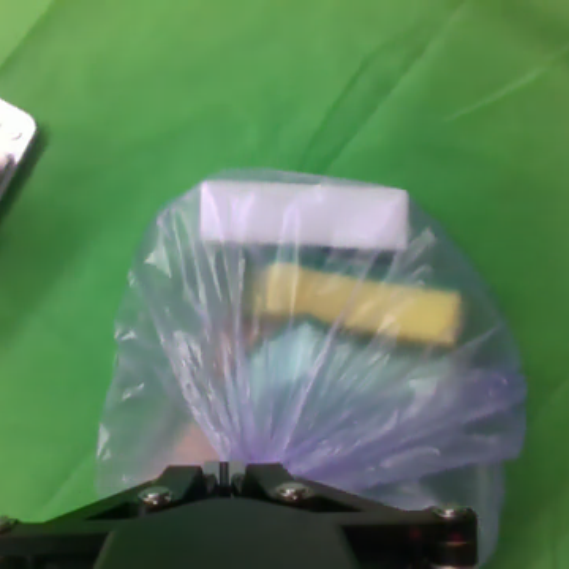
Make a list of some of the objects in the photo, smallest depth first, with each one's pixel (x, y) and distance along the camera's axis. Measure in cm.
- yellow rectangular block: [405, 313]; 32.1 cm
- white rectangular block: [231, 212]; 33.0 cm

